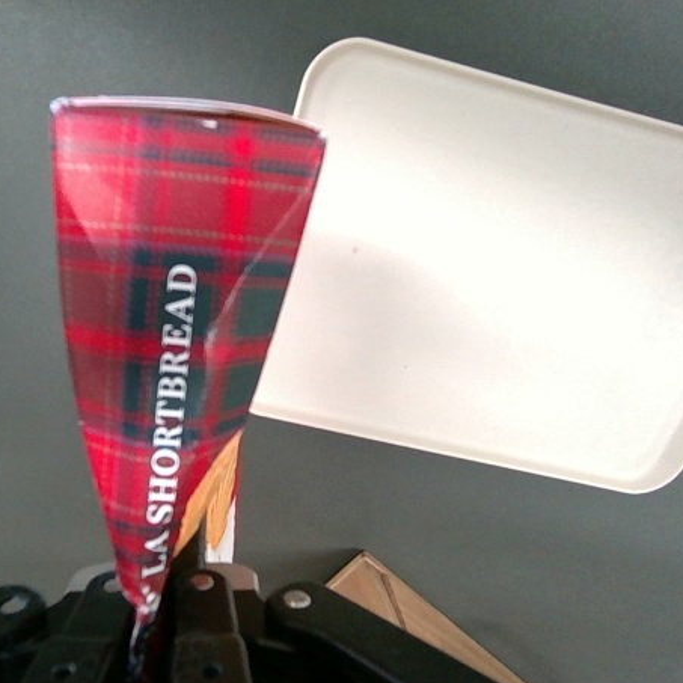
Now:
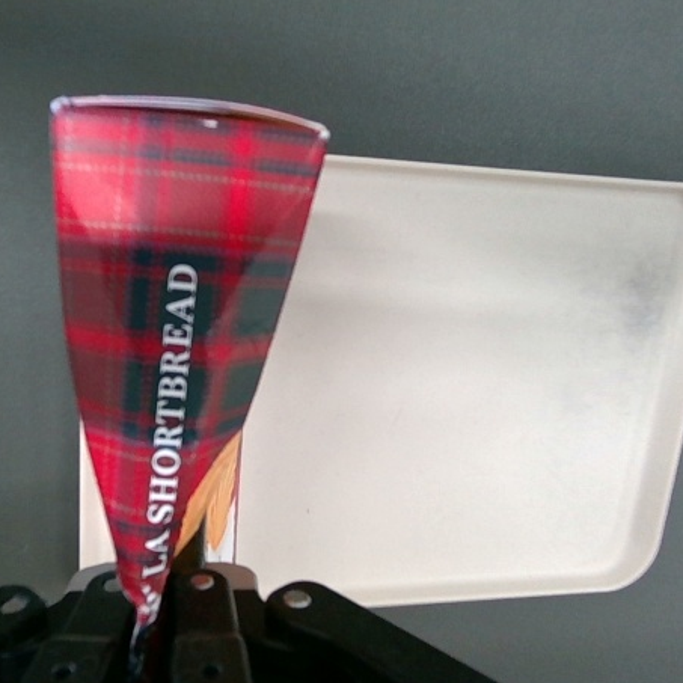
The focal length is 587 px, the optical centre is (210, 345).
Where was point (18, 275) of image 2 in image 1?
hidden
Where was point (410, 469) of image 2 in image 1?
[496, 355]
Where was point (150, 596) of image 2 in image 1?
on the gripper
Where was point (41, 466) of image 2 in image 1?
hidden
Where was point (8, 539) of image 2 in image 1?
hidden
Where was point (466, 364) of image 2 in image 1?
[566, 279]
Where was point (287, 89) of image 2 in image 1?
[483, 18]
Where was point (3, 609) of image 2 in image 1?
on the gripper
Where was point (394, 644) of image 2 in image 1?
on the gripper
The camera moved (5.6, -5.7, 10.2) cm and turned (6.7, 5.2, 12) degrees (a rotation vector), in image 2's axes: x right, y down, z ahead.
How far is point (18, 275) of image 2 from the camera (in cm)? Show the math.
Match in image 1: hidden, so can't triangulate
Estimated depth ~ 30.1 cm
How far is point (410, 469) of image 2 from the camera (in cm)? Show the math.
Match in image 1: (496, 355)
Lens distortion: small
With the camera's turn undone = (496, 355) rotated by (-6.7, -5.2, -12) degrees = (437, 370)
Shift in y = 370 - 469 = -99 px
Pixels from centre = 370 - 345 = 25 px
Depth = (focal length * move down - pixels from centre * move ahead) / shift = (587 * (-5.7) - 25 * 10.2) / (-99) = (-3345.9 - 255) / (-99) = -3600.9 / (-99) = 36.4 cm
